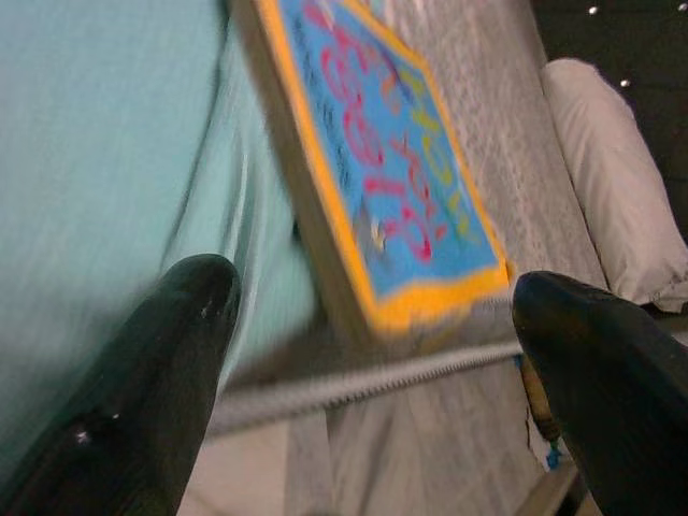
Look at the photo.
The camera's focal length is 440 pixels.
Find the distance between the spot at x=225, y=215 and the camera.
The z-distance from the camera to the spot at x=225, y=215 is 12.2cm.
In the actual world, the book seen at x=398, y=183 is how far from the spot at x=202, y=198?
The distance from the book seen at x=398, y=183 to the spot at x=202, y=198 is 9.1cm.
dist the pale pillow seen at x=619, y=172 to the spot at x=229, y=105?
The distance from the pale pillow seen at x=619, y=172 to the spot at x=229, y=105 is 108.7cm.
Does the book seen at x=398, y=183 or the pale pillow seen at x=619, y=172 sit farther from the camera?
Between the book seen at x=398, y=183 and the pale pillow seen at x=619, y=172, the greater distance from the camera belongs to the pale pillow.
